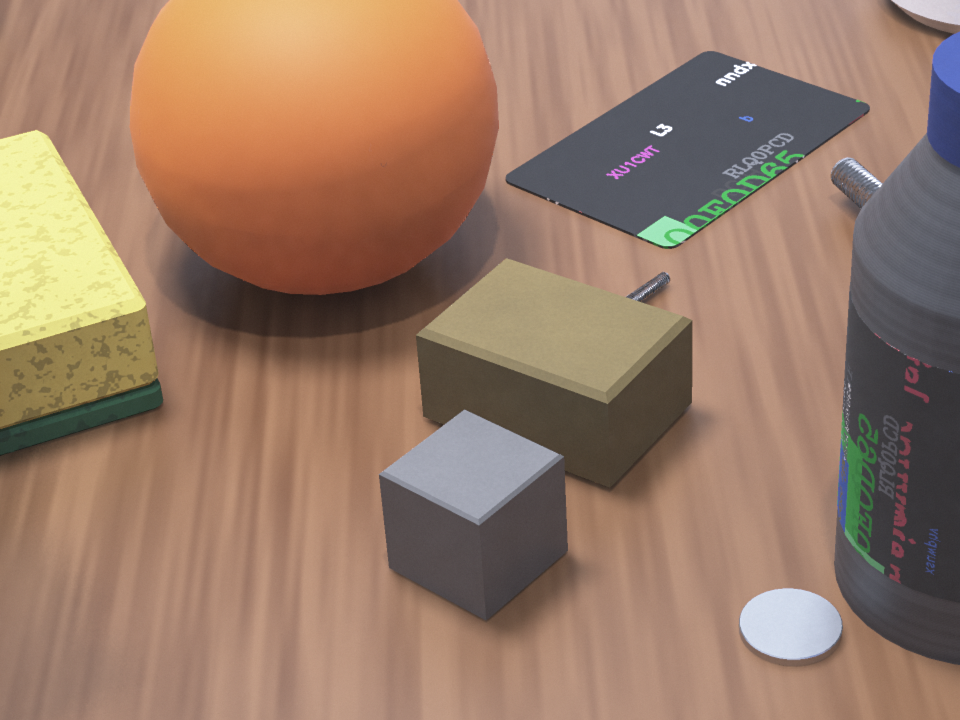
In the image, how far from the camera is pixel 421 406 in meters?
0.447

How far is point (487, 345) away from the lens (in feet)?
1.385

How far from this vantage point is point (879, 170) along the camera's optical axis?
51.5 centimetres

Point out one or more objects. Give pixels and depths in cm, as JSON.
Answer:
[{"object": "coin", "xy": [790, 627], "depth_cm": 38.2}]

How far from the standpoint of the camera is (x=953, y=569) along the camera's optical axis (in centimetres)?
36.3

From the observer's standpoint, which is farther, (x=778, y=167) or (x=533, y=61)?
(x=533, y=61)

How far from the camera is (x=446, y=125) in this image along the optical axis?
44.7 centimetres

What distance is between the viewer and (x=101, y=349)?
43.6 centimetres

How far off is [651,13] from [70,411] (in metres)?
0.230

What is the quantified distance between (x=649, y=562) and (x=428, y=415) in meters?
0.064

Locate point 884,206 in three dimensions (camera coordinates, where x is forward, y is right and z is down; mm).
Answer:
(347, 68, -26)

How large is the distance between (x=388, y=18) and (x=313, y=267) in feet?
0.184

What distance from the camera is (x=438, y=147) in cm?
44.6

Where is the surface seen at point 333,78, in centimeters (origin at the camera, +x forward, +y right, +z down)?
(43.4, -3.1, -5.9)

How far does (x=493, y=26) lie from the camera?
59.0cm

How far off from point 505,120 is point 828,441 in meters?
0.156

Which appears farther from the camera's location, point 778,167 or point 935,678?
point 778,167

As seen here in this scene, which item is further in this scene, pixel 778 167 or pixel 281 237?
pixel 778 167
